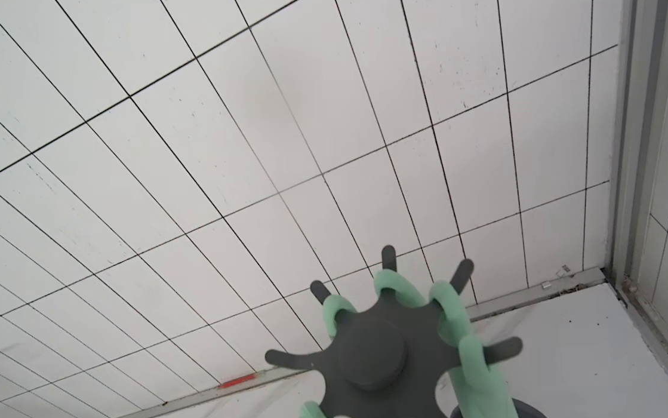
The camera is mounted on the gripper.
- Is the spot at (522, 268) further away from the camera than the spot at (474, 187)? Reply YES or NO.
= YES.
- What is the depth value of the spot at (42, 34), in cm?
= 37.1
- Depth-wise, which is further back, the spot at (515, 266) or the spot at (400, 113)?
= spot at (515, 266)
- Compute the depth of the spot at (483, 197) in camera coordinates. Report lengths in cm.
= 50.4
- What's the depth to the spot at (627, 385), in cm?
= 45.1
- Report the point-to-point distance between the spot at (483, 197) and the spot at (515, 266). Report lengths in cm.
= 13.7
